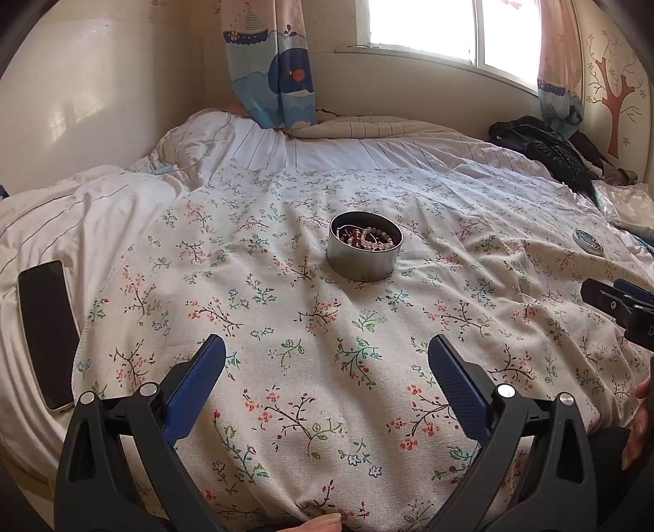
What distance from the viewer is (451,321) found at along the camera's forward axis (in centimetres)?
25.0

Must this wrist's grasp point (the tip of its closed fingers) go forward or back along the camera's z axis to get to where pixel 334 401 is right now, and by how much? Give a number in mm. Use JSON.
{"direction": "forward", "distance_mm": 50}

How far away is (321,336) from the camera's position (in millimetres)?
242

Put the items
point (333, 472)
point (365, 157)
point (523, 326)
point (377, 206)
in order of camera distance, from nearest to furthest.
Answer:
point (333, 472)
point (523, 326)
point (377, 206)
point (365, 157)

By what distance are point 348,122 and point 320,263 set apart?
80.8 centimetres

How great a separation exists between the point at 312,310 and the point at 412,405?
150 mm

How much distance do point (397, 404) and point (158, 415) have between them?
6.24 inches

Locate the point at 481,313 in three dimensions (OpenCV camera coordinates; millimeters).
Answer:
(178, 53, 244)

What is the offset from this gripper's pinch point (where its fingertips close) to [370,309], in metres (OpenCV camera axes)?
(0.050, 0.012, 0.140)

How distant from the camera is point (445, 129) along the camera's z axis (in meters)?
0.88

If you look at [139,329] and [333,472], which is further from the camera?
[139,329]

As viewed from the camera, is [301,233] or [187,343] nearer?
[187,343]

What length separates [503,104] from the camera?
2.907 feet

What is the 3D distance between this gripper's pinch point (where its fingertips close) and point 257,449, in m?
0.10

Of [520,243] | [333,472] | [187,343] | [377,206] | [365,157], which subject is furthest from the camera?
[365,157]

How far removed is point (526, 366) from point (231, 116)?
1.04 metres

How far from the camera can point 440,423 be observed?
0.471 feet

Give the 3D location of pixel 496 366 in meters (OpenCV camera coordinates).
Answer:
(0.168, 0.098, 0.189)

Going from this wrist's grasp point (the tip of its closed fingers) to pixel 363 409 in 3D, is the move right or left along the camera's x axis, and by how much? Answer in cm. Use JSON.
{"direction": "right", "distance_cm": 3.0}

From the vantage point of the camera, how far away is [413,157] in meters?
0.73

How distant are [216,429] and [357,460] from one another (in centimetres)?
9.8

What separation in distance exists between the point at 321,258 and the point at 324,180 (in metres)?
0.32

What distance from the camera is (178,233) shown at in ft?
1.11

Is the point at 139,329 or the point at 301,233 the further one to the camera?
the point at 301,233

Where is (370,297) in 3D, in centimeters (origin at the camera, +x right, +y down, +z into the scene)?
(5.2, 3.6, 28.5)

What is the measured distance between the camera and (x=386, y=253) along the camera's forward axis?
29.8 centimetres

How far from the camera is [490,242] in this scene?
342 millimetres
